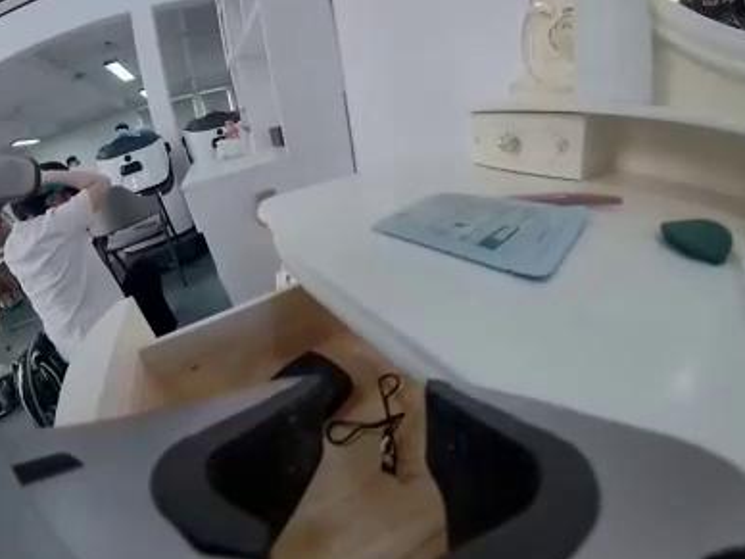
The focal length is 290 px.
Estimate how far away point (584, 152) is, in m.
0.282
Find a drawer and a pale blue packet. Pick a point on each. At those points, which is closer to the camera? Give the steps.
Drawer: at (561, 146), depth ≈ 29.5 cm
Pale blue packet: at (505, 235), depth ≈ 19.5 cm
Compare the depths: 19.5 < 29.5
Answer: pale blue packet
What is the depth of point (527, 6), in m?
0.344
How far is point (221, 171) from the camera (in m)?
0.887
